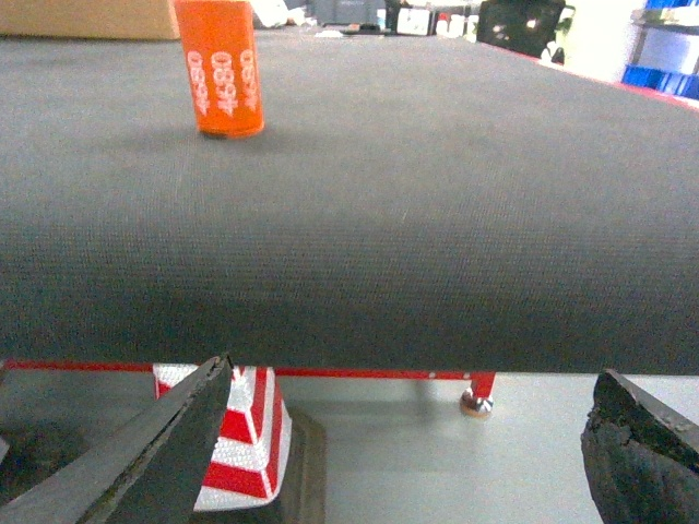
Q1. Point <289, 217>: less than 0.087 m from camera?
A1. no

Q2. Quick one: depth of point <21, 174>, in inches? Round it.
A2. I'd estimate 9 in.

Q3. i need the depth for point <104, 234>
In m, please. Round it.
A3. 0.19 m.

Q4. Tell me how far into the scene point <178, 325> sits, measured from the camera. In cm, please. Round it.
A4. 19 cm.

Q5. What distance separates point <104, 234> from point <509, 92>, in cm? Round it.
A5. Estimated: 43 cm.

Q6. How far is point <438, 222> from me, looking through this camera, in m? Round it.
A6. The depth is 0.20 m.

